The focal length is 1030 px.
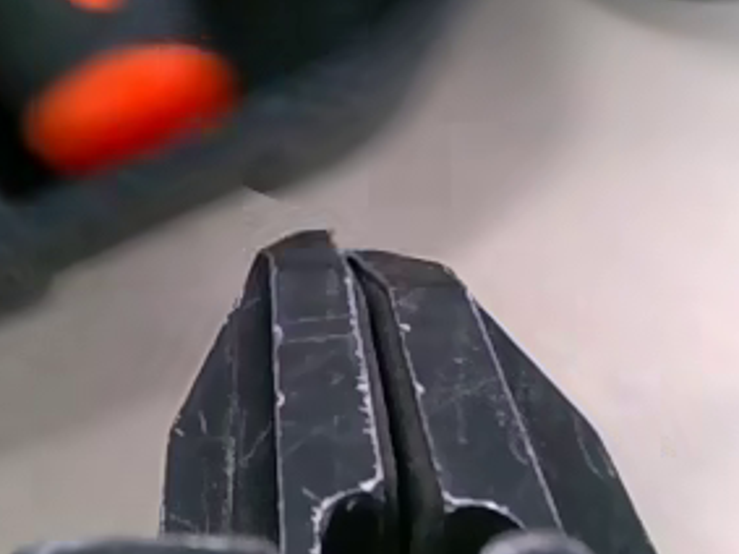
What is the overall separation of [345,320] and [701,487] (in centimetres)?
5.9

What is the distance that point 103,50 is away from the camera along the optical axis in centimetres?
10.6

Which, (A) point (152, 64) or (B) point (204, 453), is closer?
(B) point (204, 453)

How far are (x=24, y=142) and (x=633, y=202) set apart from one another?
73mm

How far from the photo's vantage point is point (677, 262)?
128mm

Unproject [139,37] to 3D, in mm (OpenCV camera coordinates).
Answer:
(-24, -25, 107)

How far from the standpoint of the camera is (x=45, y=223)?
0.325ft

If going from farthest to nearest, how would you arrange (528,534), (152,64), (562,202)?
(562,202) > (152,64) > (528,534)

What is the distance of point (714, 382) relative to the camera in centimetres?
12.3

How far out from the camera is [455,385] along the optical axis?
7.4 cm

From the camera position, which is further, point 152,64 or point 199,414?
point 152,64

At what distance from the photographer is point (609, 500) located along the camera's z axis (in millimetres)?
67

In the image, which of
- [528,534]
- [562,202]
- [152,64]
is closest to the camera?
[528,534]

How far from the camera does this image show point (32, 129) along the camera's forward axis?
0.354 ft

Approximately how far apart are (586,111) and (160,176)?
60 millimetres

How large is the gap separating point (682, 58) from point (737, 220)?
0.075 feet

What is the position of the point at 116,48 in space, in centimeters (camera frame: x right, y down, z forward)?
(-2.7, -2.4, 10.6)

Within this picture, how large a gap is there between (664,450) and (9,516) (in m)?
0.073

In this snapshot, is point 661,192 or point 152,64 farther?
point 661,192

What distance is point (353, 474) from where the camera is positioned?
6.5cm

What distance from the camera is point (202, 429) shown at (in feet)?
0.233

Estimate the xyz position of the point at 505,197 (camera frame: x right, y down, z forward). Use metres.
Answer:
(0.017, -0.010, 0.129)
